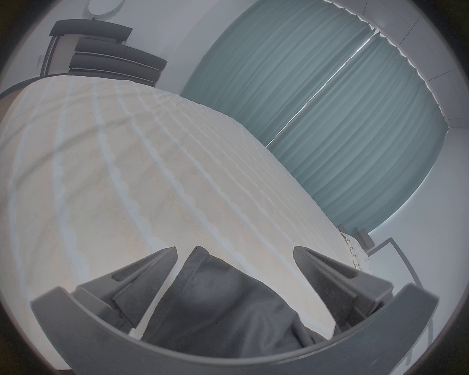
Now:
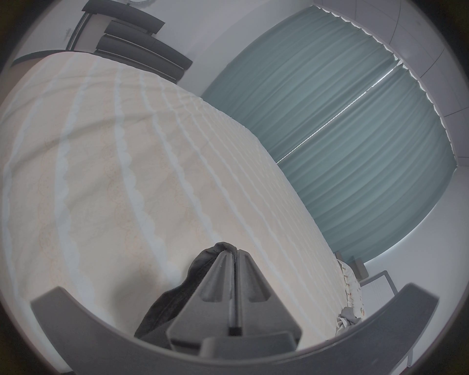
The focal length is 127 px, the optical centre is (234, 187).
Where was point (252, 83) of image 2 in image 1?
[230, 72]
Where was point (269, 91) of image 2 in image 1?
[248, 77]
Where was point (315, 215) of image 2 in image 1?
[313, 192]
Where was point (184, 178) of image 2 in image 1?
[165, 166]
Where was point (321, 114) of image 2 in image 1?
[304, 91]
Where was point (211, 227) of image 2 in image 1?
[193, 206]
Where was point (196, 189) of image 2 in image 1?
[177, 174]
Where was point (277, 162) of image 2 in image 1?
[266, 145]
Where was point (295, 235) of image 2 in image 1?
[289, 210]
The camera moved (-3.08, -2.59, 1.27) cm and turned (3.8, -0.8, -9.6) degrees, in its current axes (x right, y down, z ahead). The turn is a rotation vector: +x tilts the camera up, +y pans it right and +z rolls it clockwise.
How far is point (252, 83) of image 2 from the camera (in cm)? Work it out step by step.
Same point in image 1: (230, 72)
Lens distortion: too large to triangulate
Depth ≈ 138.6 cm
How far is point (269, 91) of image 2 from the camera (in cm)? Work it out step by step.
Same point in image 1: (248, 77)
Lens distortion: too large to triangulate
Depth ≈ 131.3 cm
